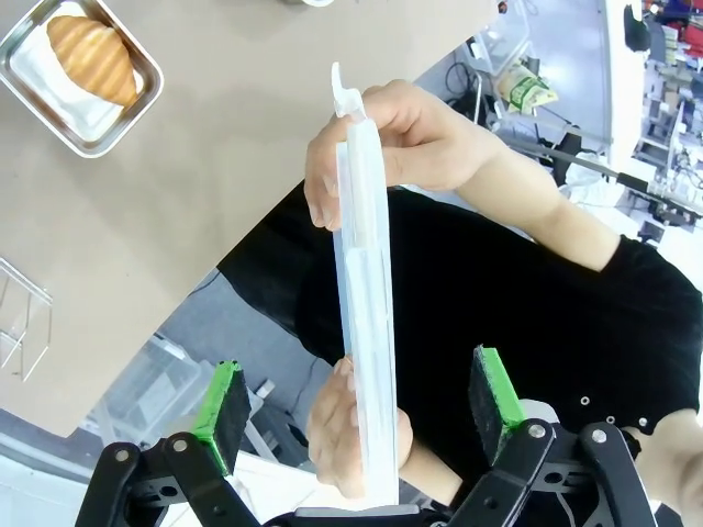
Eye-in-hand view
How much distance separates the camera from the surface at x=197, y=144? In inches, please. It's roughly 18.7 in from the lens.
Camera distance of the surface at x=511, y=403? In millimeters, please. 101 mm or so.
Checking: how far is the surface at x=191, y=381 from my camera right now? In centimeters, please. The surface at x=191, y=381 sits about 158.6 cm away.
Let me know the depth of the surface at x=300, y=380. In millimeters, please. 2215 mm from the camera.
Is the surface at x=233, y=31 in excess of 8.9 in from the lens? yes
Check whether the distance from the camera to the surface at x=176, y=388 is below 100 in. yes
